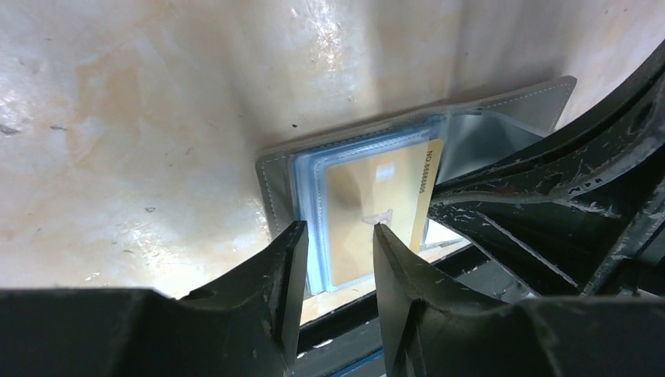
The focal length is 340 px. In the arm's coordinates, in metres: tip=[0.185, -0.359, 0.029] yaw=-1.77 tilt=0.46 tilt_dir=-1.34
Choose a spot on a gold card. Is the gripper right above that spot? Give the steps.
Gold card: at (379, 186)
Spot straight below the gripper: (331, 221)
Gap right in the image ≈ 0.023 m
Gap up in the image ≈ 0.015 m
Image right, in the arm's axes = (cos(yaw), sin(yaw)) = (cos(-1.77), sin(-1.77)) = (-0.198, -0.980)
Image up, in the arm's axes = (-sin(yaw), cos(yaw)) = (0.980, -0.198)
Move = gap right × image right + gap up × image up = 0.023 × (-0.198, -0.980) + 0.015 × (0.980, -0.198) = (0.010, -0.026) m
New position = tip + move = (0.185, -0.359) + (0.010, -0.026) = (0.195, -0.385) m
Distance to move = √(0.010² + (-0.026)²) = 0.028 m
Lined up (within 0.02 m)? 0.028 ≥ 0.02, so no
